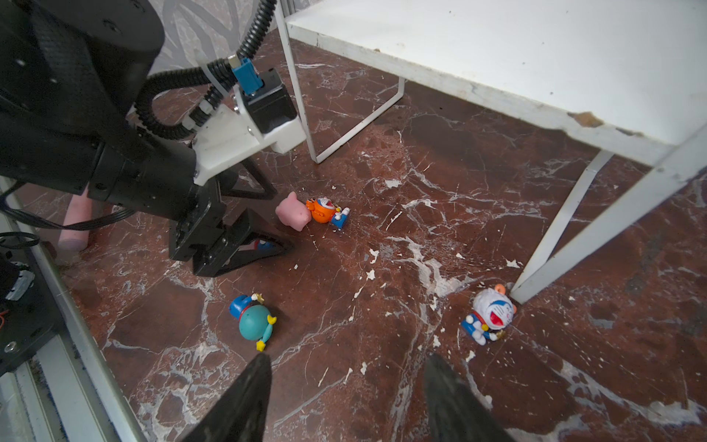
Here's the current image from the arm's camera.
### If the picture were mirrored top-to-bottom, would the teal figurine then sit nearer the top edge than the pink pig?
Yes

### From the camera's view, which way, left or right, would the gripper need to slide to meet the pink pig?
Left

